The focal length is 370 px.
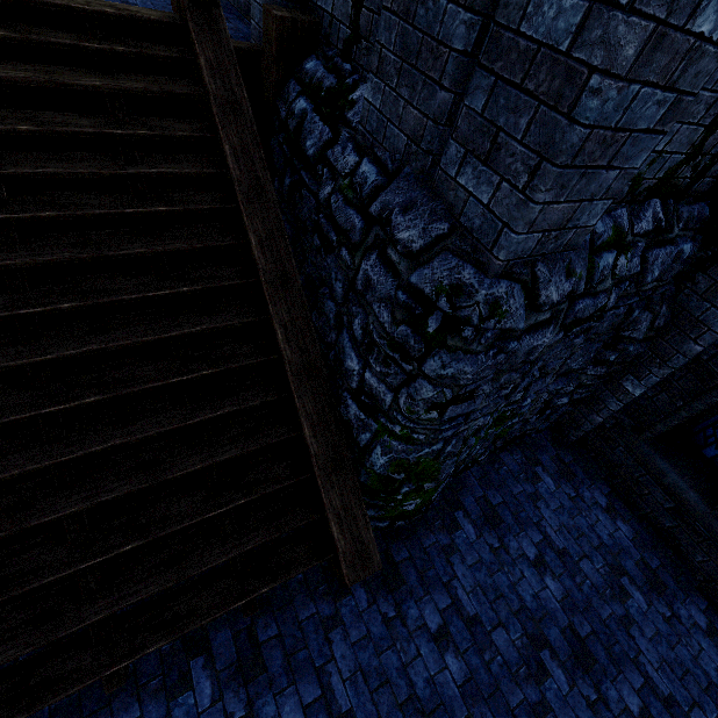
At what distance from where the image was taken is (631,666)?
3915 millimetres

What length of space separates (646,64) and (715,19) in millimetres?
328

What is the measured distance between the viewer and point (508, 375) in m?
3.09

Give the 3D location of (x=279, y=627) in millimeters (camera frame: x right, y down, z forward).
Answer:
(-730, 2490, 3478)

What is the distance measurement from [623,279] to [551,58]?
227cm

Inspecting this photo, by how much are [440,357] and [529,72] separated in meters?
1.60

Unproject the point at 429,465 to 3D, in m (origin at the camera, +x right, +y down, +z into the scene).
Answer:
(0.68, 1.02, 3.59)

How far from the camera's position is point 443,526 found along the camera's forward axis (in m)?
4.40

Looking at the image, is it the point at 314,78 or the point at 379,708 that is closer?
the point at 379,708

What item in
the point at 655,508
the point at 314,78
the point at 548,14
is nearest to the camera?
the point at 548,14

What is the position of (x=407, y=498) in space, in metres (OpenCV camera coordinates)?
(0.50, 1.44, 3.85)

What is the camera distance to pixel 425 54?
2.32 metres

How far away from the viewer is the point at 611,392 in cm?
478

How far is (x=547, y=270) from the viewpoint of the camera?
2.44 metres

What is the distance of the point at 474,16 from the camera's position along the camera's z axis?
78.7 inches

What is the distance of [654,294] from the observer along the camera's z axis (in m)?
3.74

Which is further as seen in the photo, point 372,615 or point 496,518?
point 496,518

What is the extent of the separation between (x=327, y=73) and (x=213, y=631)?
5.26 meters

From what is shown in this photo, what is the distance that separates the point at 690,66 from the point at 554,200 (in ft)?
2.42

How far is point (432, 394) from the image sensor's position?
2.78m

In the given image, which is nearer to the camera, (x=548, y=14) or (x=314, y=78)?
(x=548, y=14)

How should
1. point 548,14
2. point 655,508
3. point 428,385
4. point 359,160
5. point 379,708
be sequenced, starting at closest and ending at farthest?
point 548,14 < point 428,385 < point 359,160 < point 379,708 < point 655,508

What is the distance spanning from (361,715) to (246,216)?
4.55 meters
